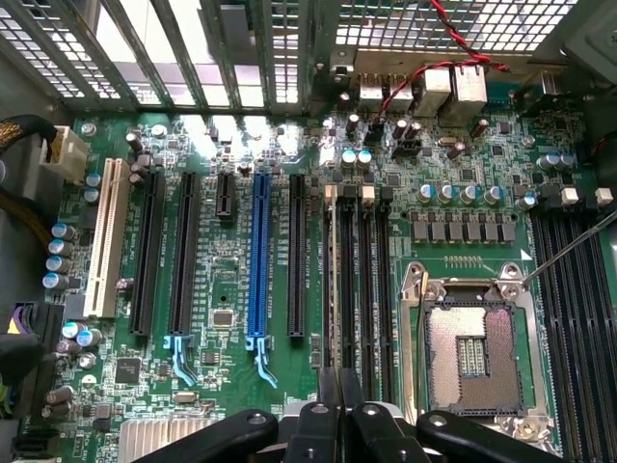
depth of the surface at (439,63)
I need it in millimeters. Roughly is fine.
Approx. 214 millimeters.
depth of the surface at (351,318)
I need it in millimeters. Roughly is fine.
Approx. 206 millimeters.
depth of the ram at (331,280)
I need it in millimeters. Roughly is fine.
Approx. 211 millimeters.
